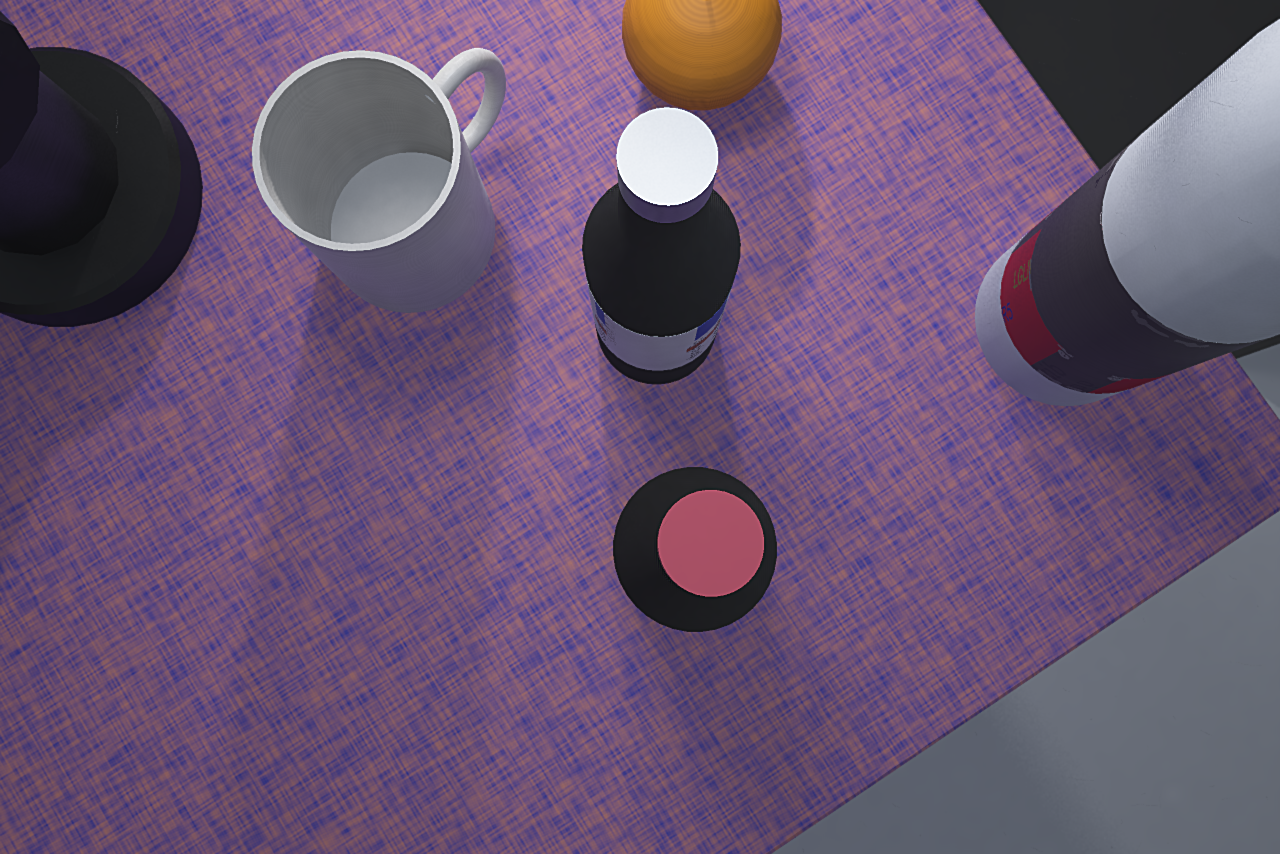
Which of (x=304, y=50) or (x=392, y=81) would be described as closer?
(x=392, y=81)

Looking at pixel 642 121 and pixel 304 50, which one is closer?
pixel 642 121

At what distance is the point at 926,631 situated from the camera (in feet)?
1.769

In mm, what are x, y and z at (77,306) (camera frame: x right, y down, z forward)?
(-266, -57, 527)

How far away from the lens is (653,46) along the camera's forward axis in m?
0.516

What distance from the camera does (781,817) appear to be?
0.528m

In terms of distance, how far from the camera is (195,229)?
559 millimetres

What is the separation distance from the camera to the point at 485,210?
1.734 feet

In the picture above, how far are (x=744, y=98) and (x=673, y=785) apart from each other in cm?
34.4

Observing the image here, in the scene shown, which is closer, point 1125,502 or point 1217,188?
point 1217,188

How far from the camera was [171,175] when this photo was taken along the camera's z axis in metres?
0.533

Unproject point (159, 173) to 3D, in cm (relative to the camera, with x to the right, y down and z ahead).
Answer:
(-22.9, -12.1, 53.2)

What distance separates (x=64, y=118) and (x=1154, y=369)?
18.58 inches

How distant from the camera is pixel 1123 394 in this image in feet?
1.817

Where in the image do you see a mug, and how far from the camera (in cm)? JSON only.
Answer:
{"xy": [382, 173], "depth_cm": 56.4}

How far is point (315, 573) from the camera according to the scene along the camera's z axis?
54.3 cm

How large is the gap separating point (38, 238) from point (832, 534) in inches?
15.56

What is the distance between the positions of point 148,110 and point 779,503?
35.9 cm
